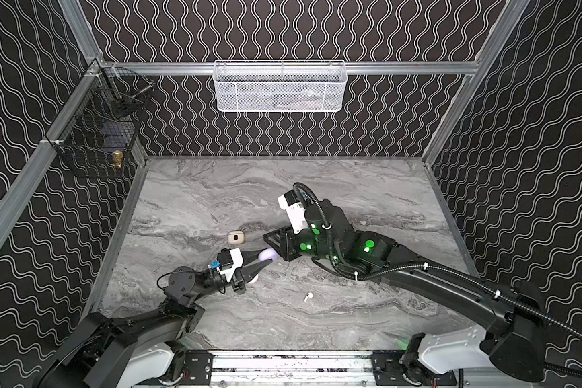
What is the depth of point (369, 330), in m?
0.820
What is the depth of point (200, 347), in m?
0.797
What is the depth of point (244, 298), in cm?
87.6
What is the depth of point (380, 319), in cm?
84.1
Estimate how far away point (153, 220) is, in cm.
104.5
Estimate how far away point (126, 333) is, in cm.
47.3
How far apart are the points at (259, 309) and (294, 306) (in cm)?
10.2
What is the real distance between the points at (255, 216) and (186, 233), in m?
0.243
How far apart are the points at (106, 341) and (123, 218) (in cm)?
70.9
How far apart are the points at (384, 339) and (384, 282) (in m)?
0.400
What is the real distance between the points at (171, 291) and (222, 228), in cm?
43.0
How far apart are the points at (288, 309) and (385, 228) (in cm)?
43.3
